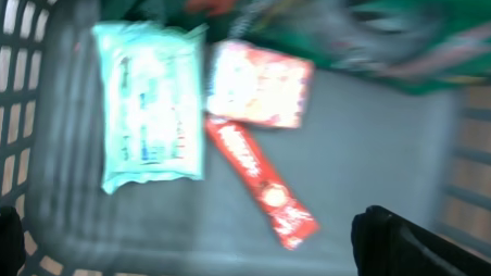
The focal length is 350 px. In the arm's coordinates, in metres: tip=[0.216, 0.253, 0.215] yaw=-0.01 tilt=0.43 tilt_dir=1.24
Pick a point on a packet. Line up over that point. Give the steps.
Packet: pixel (150, 53)
Spot straight below the gripper: (159, 134)
Error right in the image ≈ -0.008 m
Error up in the image ≈ 0.058 m
Image right, in the arm's axes = (cos(yaw), sin(yaw)) = (cos(-0.01), sin(-0.01)) = (1.000, -0.010)
Image up, in the arm's axes = (-sin(yaw), cos(yaw)) = (0.010, 1.000)
Move = error right × image right + error up × image up = -0.008 × (1.000, -0.010) + 0.058 × (0.010, 1.000) = (-0.007, 0.058) m
Goal = tip + move = (0.216, 0.253) + (-0.007, 0.058) = (0.209, 0.311) m
Length of the move = √((-0.007)² + 0.058²) = 0.058 m
Lined up to begin with (within 0.02 m)? 0.058 ≥ 0.02, so no
